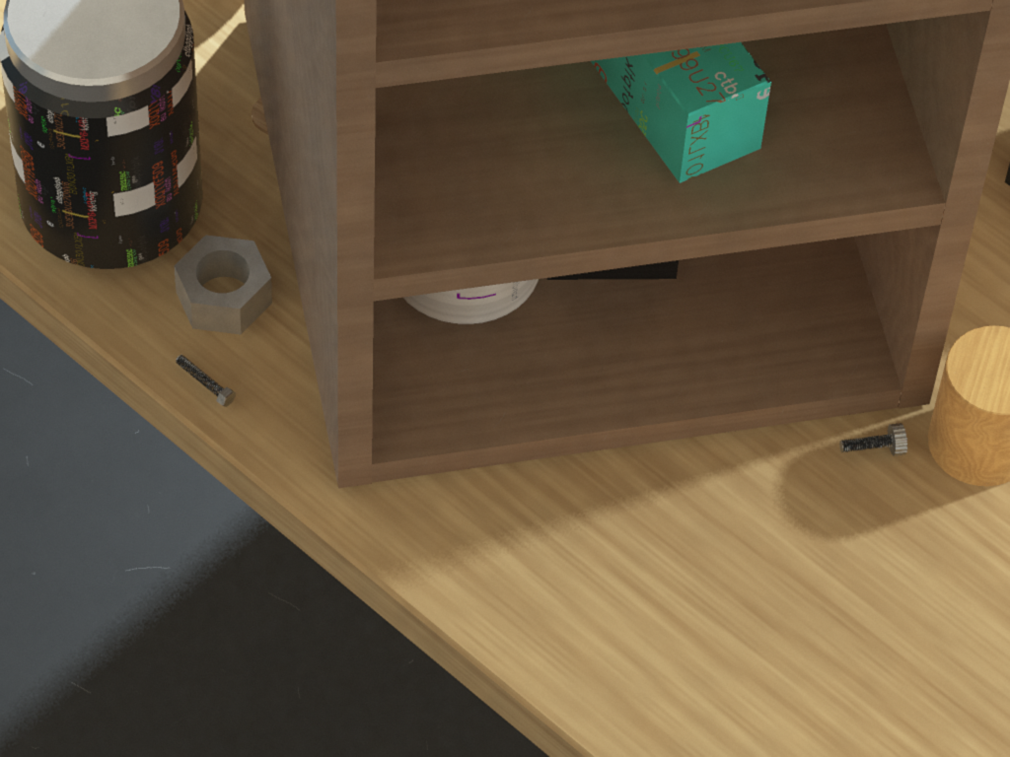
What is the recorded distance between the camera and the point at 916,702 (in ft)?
4.810

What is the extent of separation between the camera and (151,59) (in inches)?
58.11

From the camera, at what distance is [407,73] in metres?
1.288

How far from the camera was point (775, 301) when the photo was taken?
1.562 m

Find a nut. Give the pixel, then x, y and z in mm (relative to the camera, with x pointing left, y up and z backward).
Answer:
(217, 264), at (131, 52, -1571)

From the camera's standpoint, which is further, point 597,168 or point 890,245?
point 890,245

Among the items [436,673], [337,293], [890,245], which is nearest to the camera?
[337,293]

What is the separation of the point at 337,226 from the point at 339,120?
0.066m

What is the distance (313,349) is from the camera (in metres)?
1.544

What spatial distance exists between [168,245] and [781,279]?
281 mm

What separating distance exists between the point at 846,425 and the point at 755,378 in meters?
0.048

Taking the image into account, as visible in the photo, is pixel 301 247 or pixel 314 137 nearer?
pixel 314 137

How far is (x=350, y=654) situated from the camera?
88.99 inches

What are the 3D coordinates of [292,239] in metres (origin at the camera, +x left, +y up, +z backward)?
(0.097, 0.064, -1.572)

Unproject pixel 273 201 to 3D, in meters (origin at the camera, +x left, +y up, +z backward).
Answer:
(0.108, 0.082, -1.605)

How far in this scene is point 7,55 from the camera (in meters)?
1.496

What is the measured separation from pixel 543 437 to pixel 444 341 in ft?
0.220

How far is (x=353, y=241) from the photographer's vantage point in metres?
1.367
